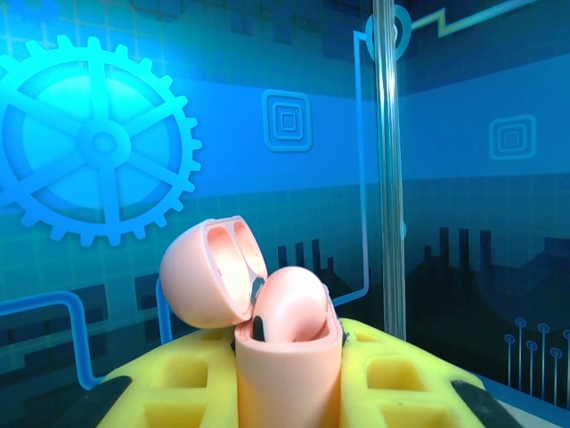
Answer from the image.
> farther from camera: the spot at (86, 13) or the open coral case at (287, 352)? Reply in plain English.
The spot at (86, 13), I'd say.
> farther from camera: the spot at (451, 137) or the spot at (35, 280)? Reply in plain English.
The spot at (451, 137), I'd say.
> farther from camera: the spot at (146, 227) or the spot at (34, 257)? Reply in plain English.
The spot at (146, 227), I'd say.
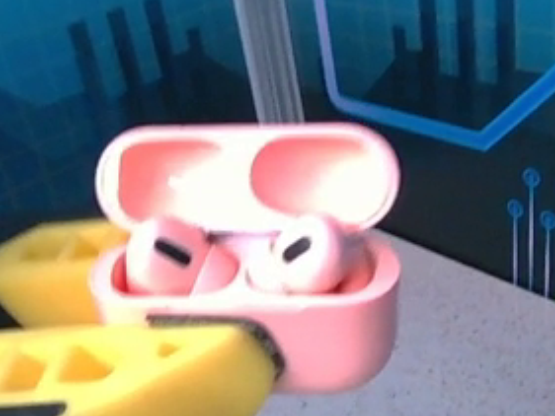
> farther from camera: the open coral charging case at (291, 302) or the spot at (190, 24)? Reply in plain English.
The spot at (190, 24), I'd say.
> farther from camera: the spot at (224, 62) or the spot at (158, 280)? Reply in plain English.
The spot at (224, 62), I'd say.
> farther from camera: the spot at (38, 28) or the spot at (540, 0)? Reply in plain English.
The spot at (38, 28), I'd say.
